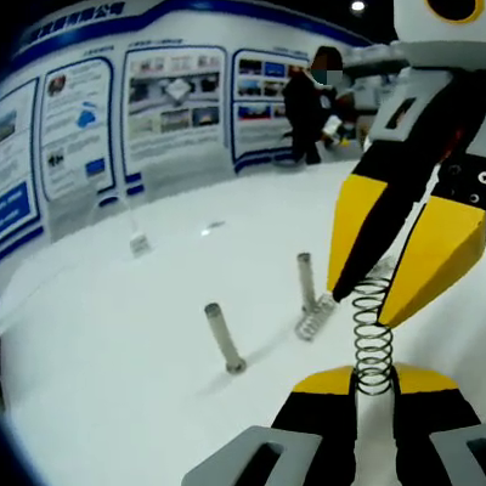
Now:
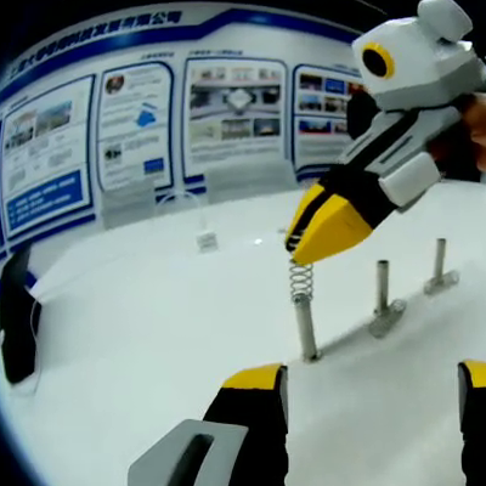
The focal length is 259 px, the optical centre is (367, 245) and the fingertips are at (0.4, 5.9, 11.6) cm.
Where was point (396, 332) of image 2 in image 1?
[326, 332]
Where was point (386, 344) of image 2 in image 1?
[317, 346]
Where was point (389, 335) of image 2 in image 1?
[319, 337]
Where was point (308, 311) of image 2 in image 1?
[221, 320]
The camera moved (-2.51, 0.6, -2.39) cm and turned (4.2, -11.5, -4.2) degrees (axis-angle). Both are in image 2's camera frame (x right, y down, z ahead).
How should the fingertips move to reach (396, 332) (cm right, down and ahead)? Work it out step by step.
Same point in image 1: (326, 332)
Lens distortion: too large to triangulate
Depth ≈ 23.0 cm
Right of the camera ≈ 2.7 cm
Down from the camera ≈ 8.1 cm
Offset = (right, down, depth) - fingertips = (2.7, 8.1, 23.0) - (0.4, 5.9, 11.6) = (2.3, 2.2, 11.4) cm
Between the fingers? no
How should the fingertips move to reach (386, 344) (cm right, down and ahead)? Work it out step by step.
Same point in image 1: (317, 346)
Lens distortion: too large to triangulate
Depth ≈ 21.5 cm
Right of the camera ≈ 1.7 cm
Down from the camera ≈ 8.7 cm
Offset = (right, down, depth) - fingertips = (1.7, 8.7, 21.5) - (0.4, 5.9, 11.6) = (1.3, 2.8, 9.9) cm
Between the fingers? no
